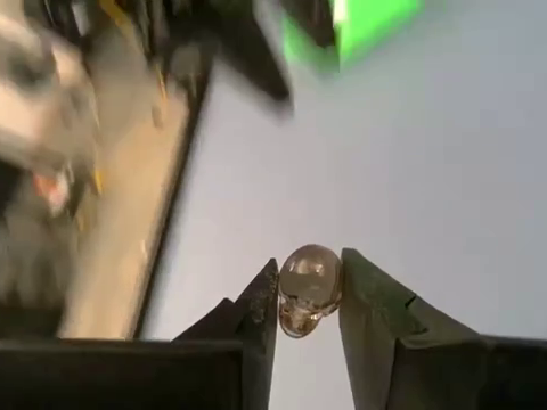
Input: Compared to point (x=286, y=321), how much farther from the lens is point (x=220, y=43)?
Output: 9 centimeters.
Input: How far apart are point (x=309, y=369) and point (x=286, y=321) in real space, point to point?
Output: 25 centimeters.
Input: Range to point (x=309, y=369)?
Output: 32 centimeters.
Input: Can you tell me whether point (x=327, y=181) or point (x=35, y=262) is closer to the camera?
Output: Point (x=327, y=181).
Input: How far into the scene is point (x=58, y=257), counting from the camera?
Output: 270 centimeters.
Input: Measure point (x=58, y=257) to point (x=35, y=262), straight line.
Output: 18 centimeters.
Input: How far from the camera would you say point (x=97, y=305) is?
Output: 227 centimeters.
